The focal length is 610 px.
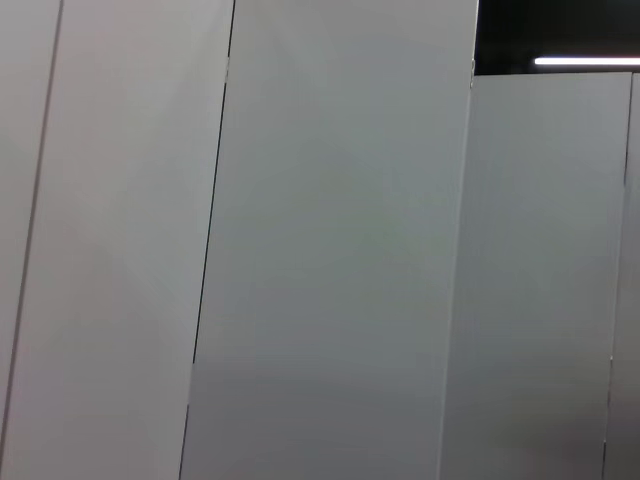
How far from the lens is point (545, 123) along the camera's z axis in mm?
1440

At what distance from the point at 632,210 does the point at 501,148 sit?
0.320 m

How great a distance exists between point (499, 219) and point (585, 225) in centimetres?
18.8

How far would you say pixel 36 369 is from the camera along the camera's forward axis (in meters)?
0.619

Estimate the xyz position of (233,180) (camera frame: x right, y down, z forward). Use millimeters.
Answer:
(-123, -96, 939)

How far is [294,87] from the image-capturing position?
3.044 feet

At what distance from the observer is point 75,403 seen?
2.233 feet

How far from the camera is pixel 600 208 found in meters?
1.403

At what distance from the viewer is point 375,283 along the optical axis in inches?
35.69

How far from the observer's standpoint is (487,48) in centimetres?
361.9

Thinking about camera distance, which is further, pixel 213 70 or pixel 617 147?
pixel 617 147

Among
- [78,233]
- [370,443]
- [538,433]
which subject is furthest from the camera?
[538,433]

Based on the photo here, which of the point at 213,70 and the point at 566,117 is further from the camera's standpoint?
the point at 566,117

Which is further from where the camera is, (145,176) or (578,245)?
(578,245)

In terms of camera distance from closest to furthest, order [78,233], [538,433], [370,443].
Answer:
[78,233] → [370,443] → [538,433]

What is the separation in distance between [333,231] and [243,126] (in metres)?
0.213

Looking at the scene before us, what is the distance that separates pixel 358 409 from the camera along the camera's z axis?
901 millimetres

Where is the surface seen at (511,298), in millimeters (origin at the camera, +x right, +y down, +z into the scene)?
(461, 130, 1424)

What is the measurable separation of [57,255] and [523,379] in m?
1.114

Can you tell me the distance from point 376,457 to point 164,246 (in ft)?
1.414

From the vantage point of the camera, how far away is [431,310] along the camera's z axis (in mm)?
894

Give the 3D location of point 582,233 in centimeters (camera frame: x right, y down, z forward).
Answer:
(61.6, -2.1, 140.7)

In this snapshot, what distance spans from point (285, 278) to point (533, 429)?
80.5 centimetres
